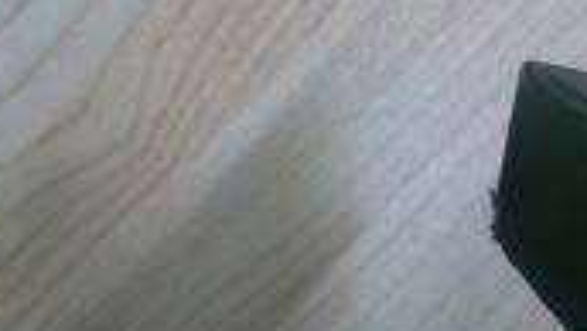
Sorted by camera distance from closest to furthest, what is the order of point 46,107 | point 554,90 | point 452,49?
1. point 554,90
2. point 46,107
3. point 452,49

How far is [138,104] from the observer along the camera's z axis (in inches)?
4.82

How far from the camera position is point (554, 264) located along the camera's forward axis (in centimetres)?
9.6

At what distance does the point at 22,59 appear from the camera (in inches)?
4.62

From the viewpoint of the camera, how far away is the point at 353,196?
0.132 metres

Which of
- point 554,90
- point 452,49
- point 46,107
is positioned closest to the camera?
point 554,90

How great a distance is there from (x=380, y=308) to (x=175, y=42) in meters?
0.058

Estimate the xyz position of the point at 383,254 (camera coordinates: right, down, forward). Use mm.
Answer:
(15, 15, 133)

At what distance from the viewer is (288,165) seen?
5.08 inches

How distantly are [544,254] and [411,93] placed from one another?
4.7cm

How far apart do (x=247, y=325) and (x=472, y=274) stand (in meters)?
0.041

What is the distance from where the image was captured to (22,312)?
11.5 cm

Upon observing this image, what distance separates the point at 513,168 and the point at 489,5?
0.051 meters

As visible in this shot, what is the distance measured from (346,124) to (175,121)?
30 millimetres

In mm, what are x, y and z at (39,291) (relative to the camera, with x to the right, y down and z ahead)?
(-41, 20, 116)

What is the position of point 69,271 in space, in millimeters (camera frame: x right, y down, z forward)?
(-36, 17, 117)

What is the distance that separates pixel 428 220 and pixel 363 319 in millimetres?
21

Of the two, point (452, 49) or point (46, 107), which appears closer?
point (46, 107)

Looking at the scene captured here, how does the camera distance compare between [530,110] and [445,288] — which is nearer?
[530,110]

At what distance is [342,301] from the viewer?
130mm

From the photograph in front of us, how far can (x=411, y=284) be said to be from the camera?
134 mm

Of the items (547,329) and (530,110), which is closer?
(530,110)

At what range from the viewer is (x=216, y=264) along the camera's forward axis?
0.408 feet
